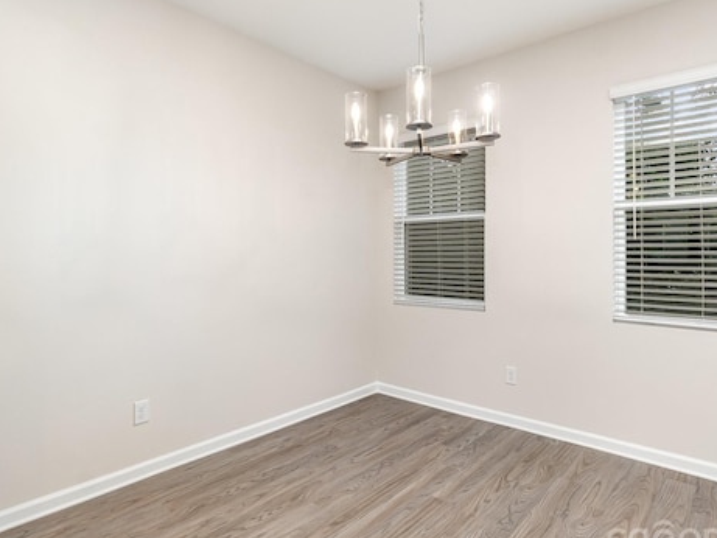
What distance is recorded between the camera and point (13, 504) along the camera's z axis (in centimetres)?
232

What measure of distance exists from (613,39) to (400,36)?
1405mm

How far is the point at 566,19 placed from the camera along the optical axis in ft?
9.18

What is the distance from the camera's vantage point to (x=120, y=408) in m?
2.67

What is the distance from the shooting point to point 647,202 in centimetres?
270

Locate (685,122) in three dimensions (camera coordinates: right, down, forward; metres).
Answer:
(1.96, -0.88, 2.56)

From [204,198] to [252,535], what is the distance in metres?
1.96

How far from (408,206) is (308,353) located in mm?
1564

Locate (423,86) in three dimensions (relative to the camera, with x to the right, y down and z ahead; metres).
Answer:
(0.26, -0.73, 1.76)

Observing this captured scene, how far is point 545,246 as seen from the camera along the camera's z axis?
10.3 ft

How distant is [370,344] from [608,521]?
2.40 metres

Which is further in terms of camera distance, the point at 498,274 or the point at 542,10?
the point at 498,274

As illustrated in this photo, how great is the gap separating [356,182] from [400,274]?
92cm

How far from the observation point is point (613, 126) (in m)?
2.80

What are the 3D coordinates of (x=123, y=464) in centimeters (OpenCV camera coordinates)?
(-132, 110, 269)

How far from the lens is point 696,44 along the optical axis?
97.7 inches

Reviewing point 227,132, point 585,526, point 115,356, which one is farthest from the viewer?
point 227,132

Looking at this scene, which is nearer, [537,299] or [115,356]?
[115,356]

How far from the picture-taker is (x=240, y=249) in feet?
10.5

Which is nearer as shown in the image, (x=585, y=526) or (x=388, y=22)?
(x=585, y=526)

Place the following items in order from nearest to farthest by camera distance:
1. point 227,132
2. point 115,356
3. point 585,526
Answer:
point 585,526 < point 115,356 < point 227,132

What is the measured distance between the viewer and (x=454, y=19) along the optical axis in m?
2.84

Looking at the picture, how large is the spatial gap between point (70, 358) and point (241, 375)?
1074 mm
